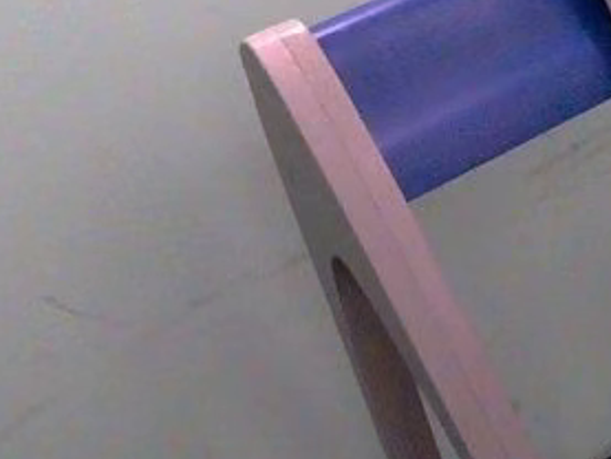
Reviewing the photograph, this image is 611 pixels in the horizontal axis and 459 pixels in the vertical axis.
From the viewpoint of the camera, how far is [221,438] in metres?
0.385

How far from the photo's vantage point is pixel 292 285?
1.262 feet

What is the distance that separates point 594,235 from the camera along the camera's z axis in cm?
41.8

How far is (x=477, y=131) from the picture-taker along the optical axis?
20.5 centimetres

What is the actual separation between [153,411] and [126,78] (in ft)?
0.459

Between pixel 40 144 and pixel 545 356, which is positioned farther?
pixel 545 356

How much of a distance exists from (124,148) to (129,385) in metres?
0.099

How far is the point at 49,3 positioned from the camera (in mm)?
344

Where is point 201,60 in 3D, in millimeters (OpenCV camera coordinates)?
(-42, -69, 361)

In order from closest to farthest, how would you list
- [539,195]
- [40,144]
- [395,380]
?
1. [395,380]
2. [40,144]
3. [539,195]

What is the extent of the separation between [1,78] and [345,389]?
7.71 inches

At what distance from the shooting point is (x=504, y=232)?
0.406m

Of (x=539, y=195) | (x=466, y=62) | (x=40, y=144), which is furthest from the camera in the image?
(x=539, y=195)

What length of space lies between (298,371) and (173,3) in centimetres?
16.6

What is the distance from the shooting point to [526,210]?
1.336 ft

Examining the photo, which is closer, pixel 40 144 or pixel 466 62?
pixel 466 62

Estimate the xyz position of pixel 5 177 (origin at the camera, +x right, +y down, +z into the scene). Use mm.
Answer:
(-117, -20, 350)

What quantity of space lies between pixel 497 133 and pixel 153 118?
188mm

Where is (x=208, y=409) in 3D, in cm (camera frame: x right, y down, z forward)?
(-4.2, 7.8, 38.2)

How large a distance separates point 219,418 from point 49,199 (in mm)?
118

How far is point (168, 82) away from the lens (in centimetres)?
35.9

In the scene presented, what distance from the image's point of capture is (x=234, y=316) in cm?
37.9

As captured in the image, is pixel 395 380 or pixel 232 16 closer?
pixel 395 380
